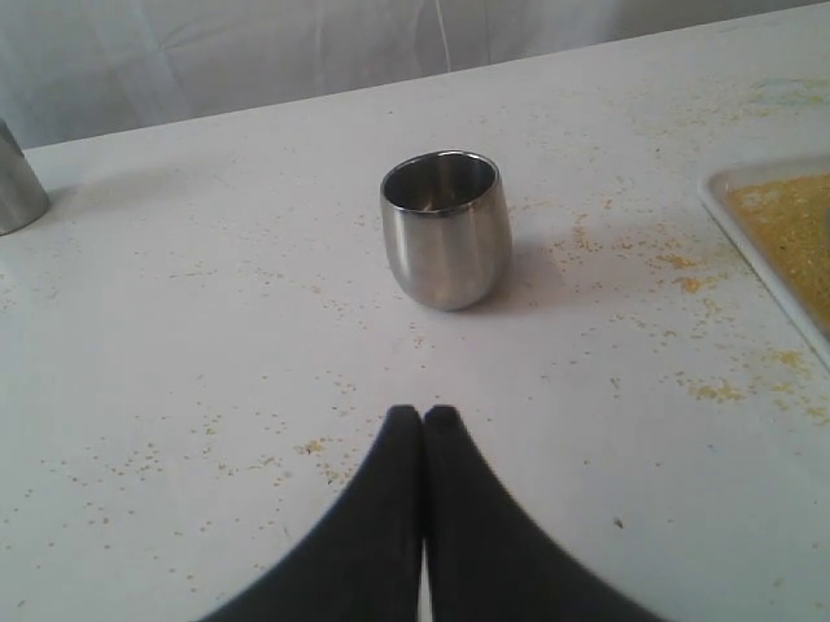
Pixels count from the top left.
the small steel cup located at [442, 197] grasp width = 6.9 centimetres
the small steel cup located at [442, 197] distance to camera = 39.1 centimetres
